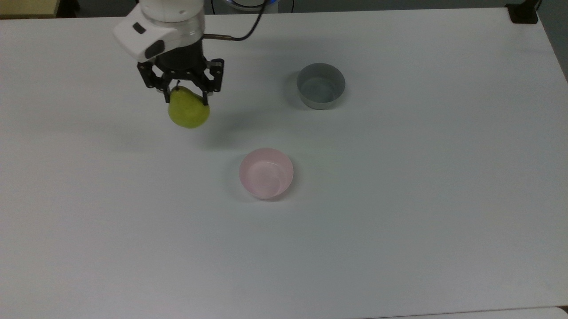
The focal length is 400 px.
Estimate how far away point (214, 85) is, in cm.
69.9
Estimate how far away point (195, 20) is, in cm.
55.6
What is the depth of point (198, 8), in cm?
54.8
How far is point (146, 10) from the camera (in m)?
0.530
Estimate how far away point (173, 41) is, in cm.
56.1
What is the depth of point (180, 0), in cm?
51.6
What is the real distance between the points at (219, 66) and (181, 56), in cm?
8.0
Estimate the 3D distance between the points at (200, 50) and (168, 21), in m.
0.097
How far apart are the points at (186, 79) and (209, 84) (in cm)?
4.4
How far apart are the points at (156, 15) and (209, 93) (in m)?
0.211
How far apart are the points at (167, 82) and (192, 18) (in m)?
0.166
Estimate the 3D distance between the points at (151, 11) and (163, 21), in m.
0.019
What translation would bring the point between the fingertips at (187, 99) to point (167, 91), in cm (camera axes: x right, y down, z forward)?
-2.9, -1.2, -3.0
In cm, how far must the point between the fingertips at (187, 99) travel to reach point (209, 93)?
5.5
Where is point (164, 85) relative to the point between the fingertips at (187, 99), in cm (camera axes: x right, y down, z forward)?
-2.8, -1.7, -5.4
